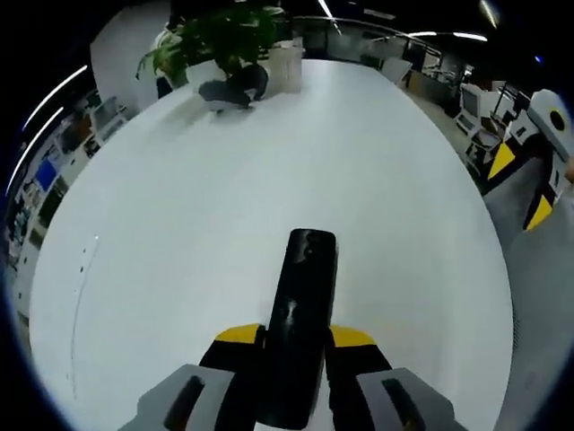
Prompt: Straight-line distance, the unlabelled black remote at (x=300, y=314) to the white table at (x=180, y=224)? In meters, please. Answer in JSON.
Response: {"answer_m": 0.151}

Prompt: pixel (x=375, y=294) further from lens than the white table at (x=180, y=224)
Answer in JSON.
Response: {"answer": false}

Prompt: I wonder if pixel (x=221, y=340) is further away from the camera than the unlabelled black remote at (x=300, y=314). Answer in JSON.
Response: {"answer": false}

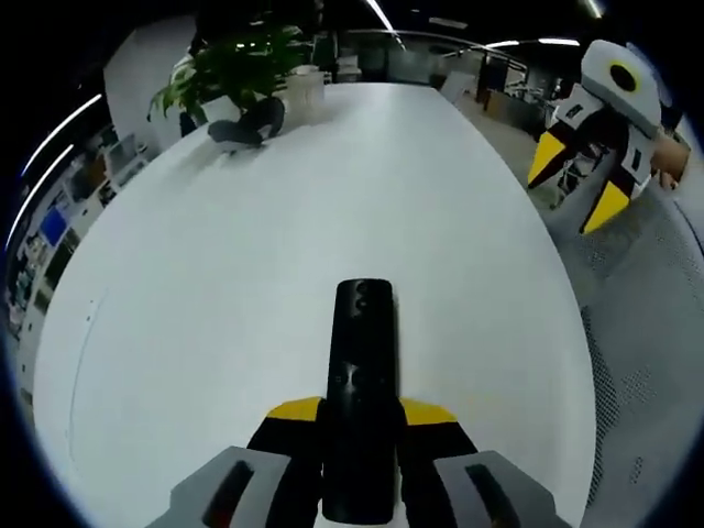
Prompt: Straight-line distance, the white table at (x=275, y=253) to the black remote control at (x=363, y=374)? In meters, please. Answer in JSON.
Response: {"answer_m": 0.132}

Prompt: the black remote control at (x=363, y=374) further from lens than the white table at (x=275, y=253)
Answer in JSON.
Response: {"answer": false}

Prompt: I wonder if pixel (x=393, y=125) is further away from the camera than pixel (x=179, y=392). Answer in JSON.
Response: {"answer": true}

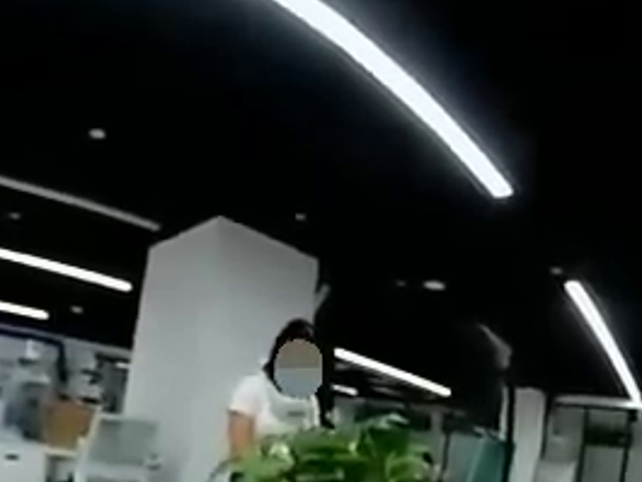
Prompt: Straight-line distance, pixel (x=151, y=318) to pixel (x=161, y=287)? In meters, please. Answer in JSON.
Response: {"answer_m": 0.246}

Prompt: pixel (x=277, y=284) further from lens than pixel (x=352, y=156)
Answer in JSON.
Response: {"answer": true}

Prompt: I wonder if pixel (x=161, y=287) is further away from the camera than pixel (x=379, y=168). Answer in JSON.
Response: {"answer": true}

